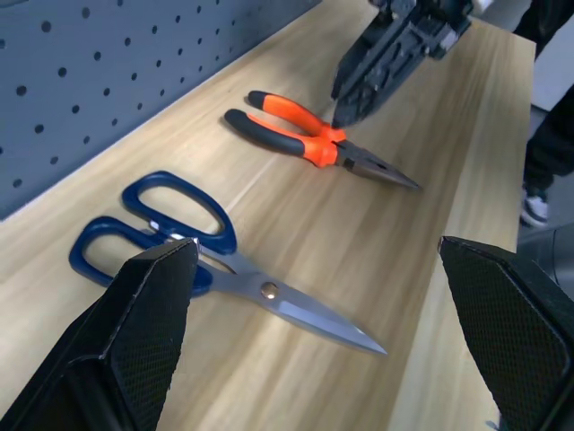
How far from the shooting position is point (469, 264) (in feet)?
0.289

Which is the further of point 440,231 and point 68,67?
point 440,231

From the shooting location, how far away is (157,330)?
7.5 centimetres

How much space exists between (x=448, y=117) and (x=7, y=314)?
0.372 metres

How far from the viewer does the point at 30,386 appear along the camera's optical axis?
5.5cm

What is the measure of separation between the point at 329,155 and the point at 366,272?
0.306ft

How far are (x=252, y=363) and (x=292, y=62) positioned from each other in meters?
0.287

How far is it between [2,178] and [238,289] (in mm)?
143

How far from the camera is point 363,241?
0.230 meters

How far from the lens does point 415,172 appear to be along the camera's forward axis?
0.281 meters

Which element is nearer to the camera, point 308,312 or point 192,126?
point 308,312

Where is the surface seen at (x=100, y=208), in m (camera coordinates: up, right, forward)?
(0.006, -0.110, 0.207)

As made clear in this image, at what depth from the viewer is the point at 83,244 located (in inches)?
7.43

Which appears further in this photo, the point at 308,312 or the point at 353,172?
the point at 353,172

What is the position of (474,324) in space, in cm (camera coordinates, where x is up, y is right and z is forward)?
(-2.6, 4.6, 8.5)

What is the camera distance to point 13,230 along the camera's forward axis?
0.188 meters

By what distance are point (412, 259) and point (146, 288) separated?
19.2 centimetres

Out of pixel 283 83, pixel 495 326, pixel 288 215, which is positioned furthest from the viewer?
pixel 283 83

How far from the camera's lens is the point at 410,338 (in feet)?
0.639

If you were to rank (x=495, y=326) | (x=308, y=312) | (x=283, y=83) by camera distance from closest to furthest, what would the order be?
(x=495, y=326), (x=308, y=312), (x=283, y=83)

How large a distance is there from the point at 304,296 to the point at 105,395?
137 millimetres

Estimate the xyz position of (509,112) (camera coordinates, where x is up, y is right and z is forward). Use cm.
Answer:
(11.6, 24.3, 37.9)

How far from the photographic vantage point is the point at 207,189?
0.233 metres
